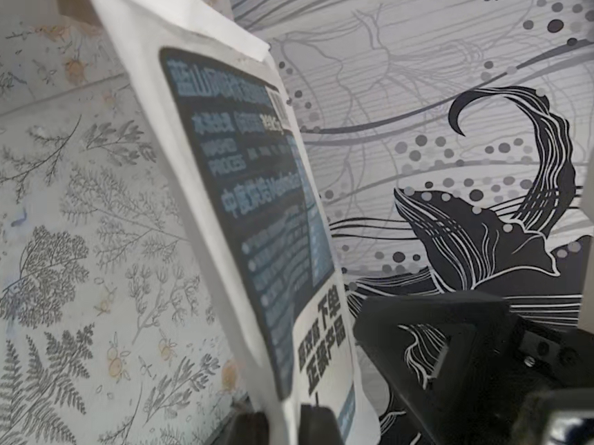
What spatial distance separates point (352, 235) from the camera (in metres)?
0.680

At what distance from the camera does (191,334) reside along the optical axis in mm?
453

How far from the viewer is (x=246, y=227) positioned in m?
0.091

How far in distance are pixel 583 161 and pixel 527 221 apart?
0.295 feet

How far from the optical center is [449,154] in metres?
0.612

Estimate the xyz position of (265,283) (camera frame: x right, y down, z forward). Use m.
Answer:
(-0.006, 0.011, 0.092)

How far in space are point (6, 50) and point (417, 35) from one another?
478mm

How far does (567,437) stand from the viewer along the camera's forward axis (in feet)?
0.376

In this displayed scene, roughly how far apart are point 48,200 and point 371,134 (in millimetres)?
438

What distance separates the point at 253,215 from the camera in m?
0.095

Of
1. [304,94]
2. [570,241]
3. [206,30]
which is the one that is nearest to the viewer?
[206,30]

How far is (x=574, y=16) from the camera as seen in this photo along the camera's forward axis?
0.533 meters

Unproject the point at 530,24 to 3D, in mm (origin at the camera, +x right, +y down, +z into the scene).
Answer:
(278, -223, 549)

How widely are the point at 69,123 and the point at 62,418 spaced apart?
0.189 m

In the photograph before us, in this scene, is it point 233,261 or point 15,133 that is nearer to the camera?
point 233,261

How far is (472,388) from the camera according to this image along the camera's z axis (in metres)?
0.210

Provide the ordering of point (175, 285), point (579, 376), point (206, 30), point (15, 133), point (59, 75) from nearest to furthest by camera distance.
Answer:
1. point (206, 30)
2. point (579, 376)
3. point (15, 133)
4. point (59, 75)
5. point (175, 285)

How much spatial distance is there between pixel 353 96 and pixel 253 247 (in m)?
0.577

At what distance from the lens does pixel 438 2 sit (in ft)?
1.890

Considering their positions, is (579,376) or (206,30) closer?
(206,30)

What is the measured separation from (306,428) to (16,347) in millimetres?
265

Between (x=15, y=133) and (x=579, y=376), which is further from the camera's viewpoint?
(x=15, y=133)

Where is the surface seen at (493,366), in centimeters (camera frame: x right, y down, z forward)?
(8.4, 5.7, 21.5)
